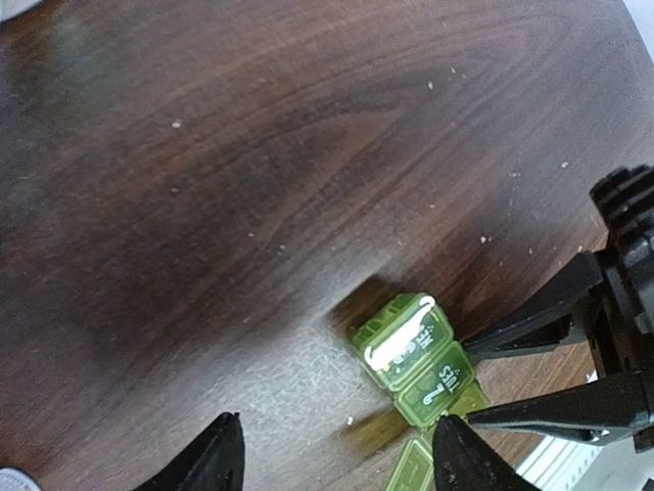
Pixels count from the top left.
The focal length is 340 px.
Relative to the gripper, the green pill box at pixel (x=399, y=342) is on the right.
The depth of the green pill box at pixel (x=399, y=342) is 5.5 inches.
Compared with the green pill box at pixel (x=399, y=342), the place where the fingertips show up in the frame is lower.
